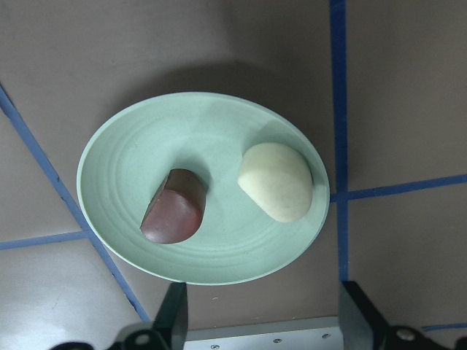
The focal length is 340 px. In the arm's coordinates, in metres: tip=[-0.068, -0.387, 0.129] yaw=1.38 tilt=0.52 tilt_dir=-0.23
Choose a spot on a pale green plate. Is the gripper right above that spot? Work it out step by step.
Pale green plate: at (201, 133)
Spot straight below the gripper: (255, 179)
Gap right in the picture ≈ -0.041 m
Gap up in the picture ≈ 0.018 m
Picture right, in the arm's axes = (cos(yaw), sin(yaw)) = (cos(1.38), sin(1.38)) = (0.190, 0.982)
Picture up, in the arm's axes = (-sin(yaw), cos(yaw)) = (-0.982, 0.190)
Move = gap right * picture right + gap up * picture up = -0.041 * (0.190, 0.982) + 0.018 * (-0.982, 0.190) = (-0.025, -0.037) m
Target = tip + move = (-0.068, -0.387) + (-0.025, -0.037) = (-0.093, -0.424) m
Length of the move = sqrt((-0.025)^2 + (-0.037)^2) = 0.045 m
Lined up (within 0.02 m)? 0.045 >= 0.02, so no
